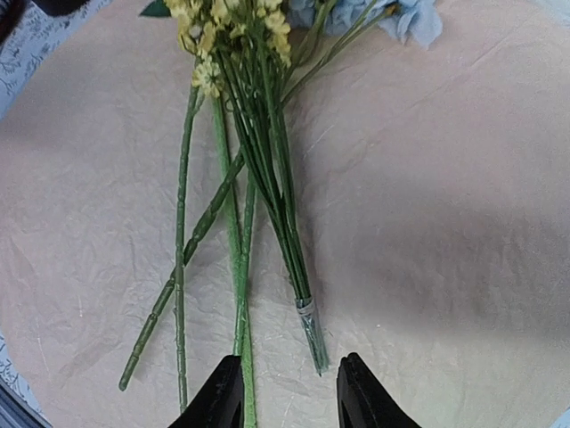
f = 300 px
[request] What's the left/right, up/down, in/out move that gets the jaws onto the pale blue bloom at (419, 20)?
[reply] Right: 87 millimetres, then up: 134 millimetres, then forward: 135 millimetres
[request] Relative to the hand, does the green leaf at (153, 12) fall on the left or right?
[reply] Left
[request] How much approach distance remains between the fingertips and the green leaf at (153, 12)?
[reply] 149 millimetres
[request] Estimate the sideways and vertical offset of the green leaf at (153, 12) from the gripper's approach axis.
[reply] Left: 94 millimetres, then up: 143 millimetres
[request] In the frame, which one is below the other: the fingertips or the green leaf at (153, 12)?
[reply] The fingertips
